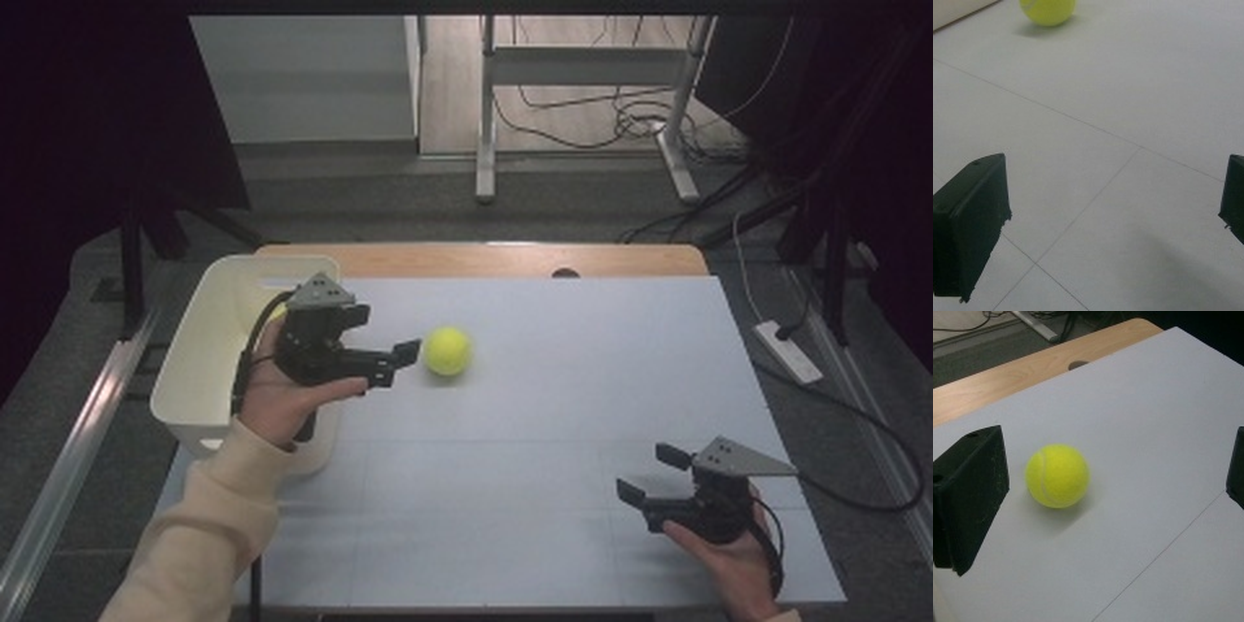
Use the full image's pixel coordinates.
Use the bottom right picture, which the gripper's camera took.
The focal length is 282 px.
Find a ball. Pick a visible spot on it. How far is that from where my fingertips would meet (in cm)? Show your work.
Where the fingertips would meet: pixel (1112, 454), depth ≈ 10.8 cm
Ball: pixel (1056, 474), depth ≈ 26.6 cm
Ahead = object depth - fingertip depth = 26.6 - 10.8 = 15.8 cm
Right of the fingertips ≈ -4.6 cm
Down from the fingertips ≈ 1.3 cm
Total distance = √(ahead² + right² + down²) = √(15.8² + (-4.6)² + 1.3²) = 16.5 cm
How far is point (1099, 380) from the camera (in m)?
0.46
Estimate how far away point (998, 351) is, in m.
1.62
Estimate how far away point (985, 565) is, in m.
0.26
